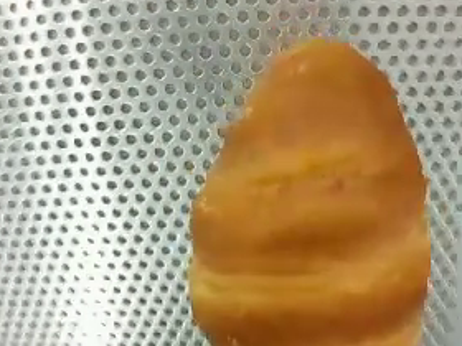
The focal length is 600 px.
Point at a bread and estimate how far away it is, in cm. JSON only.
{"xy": [311, 247], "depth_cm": 9.9}
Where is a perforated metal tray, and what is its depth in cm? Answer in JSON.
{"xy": [22, 42], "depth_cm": 23.4}
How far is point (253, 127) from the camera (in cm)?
10.6
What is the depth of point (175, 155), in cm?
25.8
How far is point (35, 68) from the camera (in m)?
0.237
